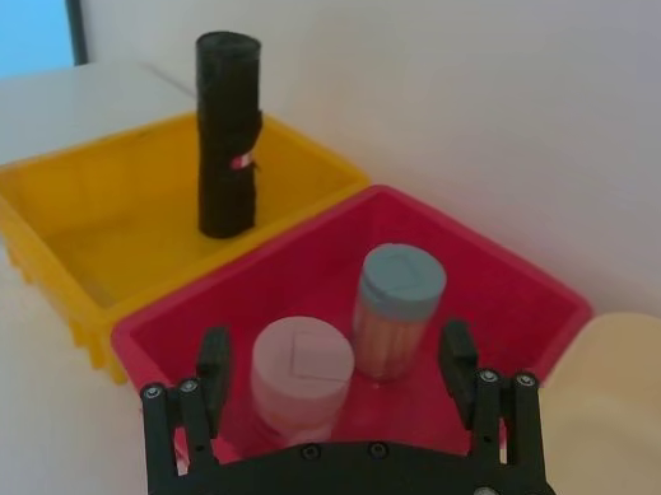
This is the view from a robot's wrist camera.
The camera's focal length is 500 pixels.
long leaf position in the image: can't see any long leaf
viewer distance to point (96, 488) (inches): 10.9
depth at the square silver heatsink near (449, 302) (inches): can't see any square silver heatsink
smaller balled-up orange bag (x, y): not in this picture
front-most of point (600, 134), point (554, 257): point (600, 134)
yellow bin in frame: yes
